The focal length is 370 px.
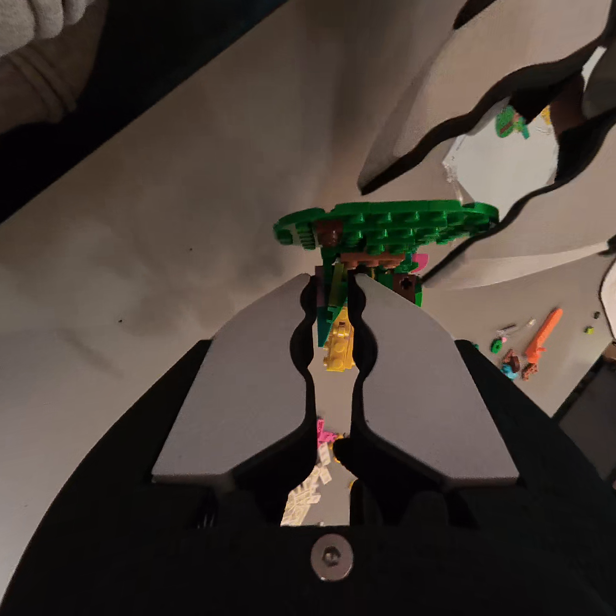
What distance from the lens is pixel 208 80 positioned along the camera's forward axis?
0.182 m

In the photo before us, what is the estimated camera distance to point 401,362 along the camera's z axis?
87 millimetres

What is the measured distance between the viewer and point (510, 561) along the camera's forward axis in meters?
0.048

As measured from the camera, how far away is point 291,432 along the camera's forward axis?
0.236 feet

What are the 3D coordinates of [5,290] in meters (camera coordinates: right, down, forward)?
(-0.134, -0.009, 0.176)

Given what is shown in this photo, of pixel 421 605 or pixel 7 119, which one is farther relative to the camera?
pixel 7 119

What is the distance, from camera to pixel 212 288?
21.9 cm

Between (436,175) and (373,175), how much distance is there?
16.8 cm

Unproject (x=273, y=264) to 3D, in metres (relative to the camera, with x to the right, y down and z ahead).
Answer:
(-0.020, -0.028, 0.231)

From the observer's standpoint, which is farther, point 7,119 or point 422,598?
point 7,119

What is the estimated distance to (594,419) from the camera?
57.0cm

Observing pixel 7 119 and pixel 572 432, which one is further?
pixel 572 432

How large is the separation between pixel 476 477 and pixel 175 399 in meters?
0.061

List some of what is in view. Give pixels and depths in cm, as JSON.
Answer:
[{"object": "brick build", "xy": [353, 257], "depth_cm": 12.4}, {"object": "bench", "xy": [135, 244], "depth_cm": 19.3}]

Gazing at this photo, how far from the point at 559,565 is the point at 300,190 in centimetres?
20.8

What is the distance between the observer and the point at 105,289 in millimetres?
194

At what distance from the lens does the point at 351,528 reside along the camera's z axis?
5.3 centimetres

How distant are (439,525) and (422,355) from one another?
0.041 metres
